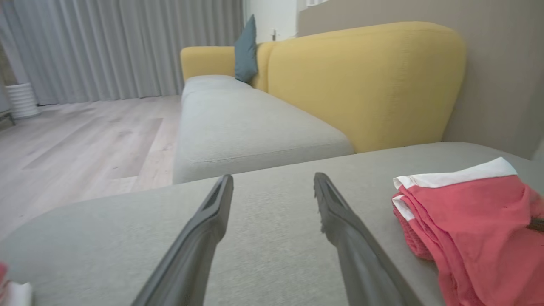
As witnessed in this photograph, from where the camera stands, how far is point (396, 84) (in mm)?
579

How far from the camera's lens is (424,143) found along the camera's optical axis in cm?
69.1

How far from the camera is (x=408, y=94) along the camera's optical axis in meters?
0.587

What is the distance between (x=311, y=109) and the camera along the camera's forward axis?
980 mm

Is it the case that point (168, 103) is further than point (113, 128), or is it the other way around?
point (168, 103)

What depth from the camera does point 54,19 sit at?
2.474 metres

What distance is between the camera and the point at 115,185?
1025mm

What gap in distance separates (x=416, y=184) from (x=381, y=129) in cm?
46.8

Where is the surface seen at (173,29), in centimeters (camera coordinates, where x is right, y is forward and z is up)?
(-145.5, 299.5, 195.6)

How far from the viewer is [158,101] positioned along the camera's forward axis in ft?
9.517

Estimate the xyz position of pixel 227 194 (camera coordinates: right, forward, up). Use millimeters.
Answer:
(-20, 92, -14)

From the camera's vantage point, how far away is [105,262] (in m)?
0.224

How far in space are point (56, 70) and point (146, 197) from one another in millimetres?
3881

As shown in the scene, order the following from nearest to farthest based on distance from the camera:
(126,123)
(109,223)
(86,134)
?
(109,223), (86,134), (126,123)

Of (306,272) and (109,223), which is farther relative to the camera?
(109,223)

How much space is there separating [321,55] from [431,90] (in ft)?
1.460

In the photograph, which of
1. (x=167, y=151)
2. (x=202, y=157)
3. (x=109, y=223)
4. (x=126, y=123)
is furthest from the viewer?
(x=126, y=123)

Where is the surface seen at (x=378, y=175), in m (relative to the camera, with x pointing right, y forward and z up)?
(0.193, 0.377, -0.024)

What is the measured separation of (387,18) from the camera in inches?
34.45

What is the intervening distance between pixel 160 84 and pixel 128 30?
2.639ft

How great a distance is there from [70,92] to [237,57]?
109.05 inches

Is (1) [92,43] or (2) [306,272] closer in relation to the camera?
(2) [306,272]

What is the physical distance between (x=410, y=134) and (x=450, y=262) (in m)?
0.588
